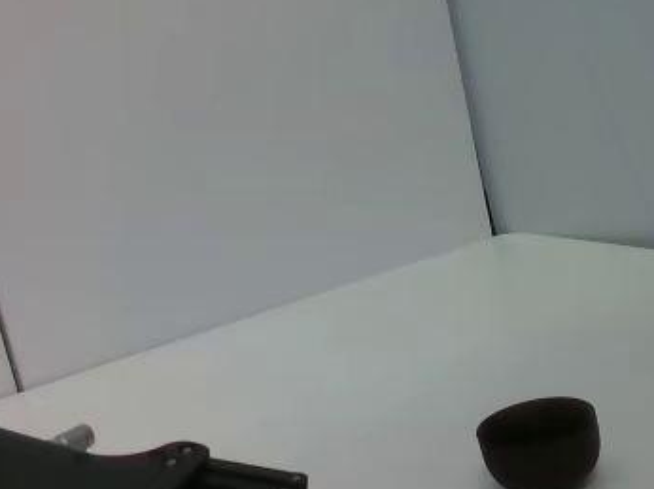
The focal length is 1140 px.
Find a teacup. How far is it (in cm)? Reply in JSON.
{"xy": [541, 444], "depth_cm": 46.0}
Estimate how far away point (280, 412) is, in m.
0.651
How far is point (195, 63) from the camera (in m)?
0.854
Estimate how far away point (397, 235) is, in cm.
95.4
